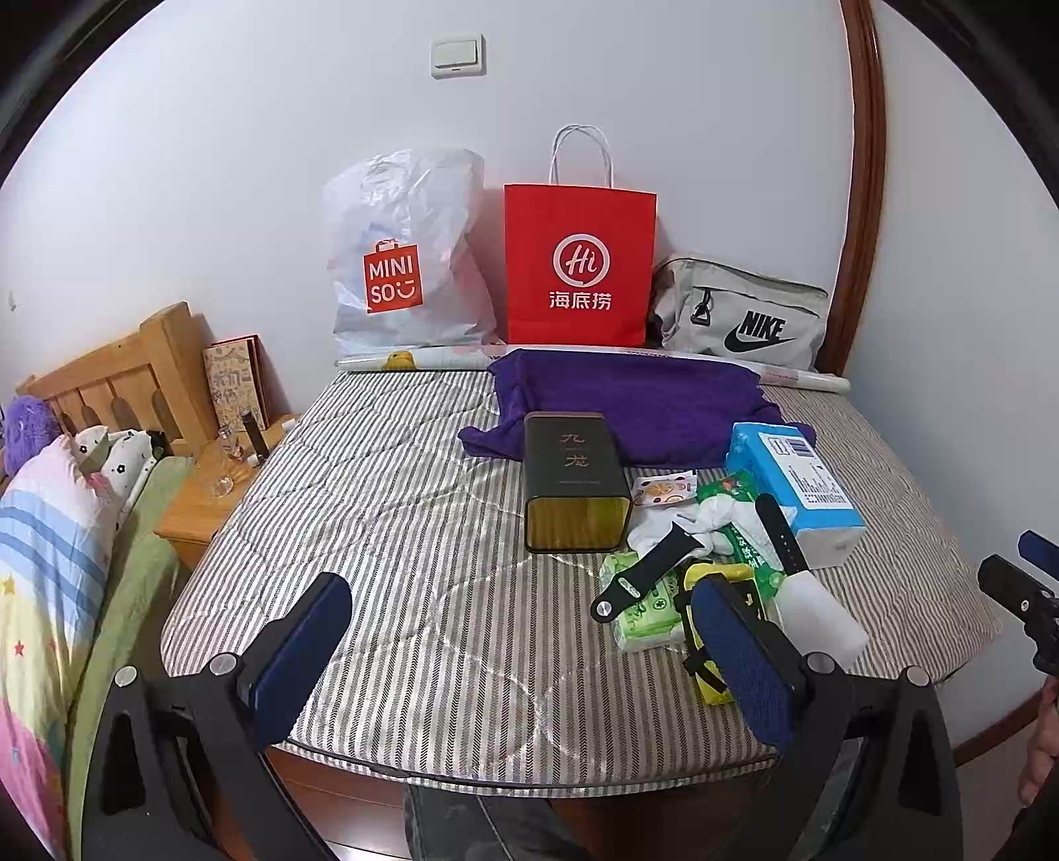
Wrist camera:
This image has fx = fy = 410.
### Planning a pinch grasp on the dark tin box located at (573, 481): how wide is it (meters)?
0.079 meters

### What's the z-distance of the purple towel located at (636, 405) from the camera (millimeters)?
505 millimeters

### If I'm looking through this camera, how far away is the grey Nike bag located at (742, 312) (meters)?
0.561 meters

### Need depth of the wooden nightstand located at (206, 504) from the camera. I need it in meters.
0.604 meters

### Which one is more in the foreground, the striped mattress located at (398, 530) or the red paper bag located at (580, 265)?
the striped mattress

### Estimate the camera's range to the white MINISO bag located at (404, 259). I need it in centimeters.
49.9 centimeters

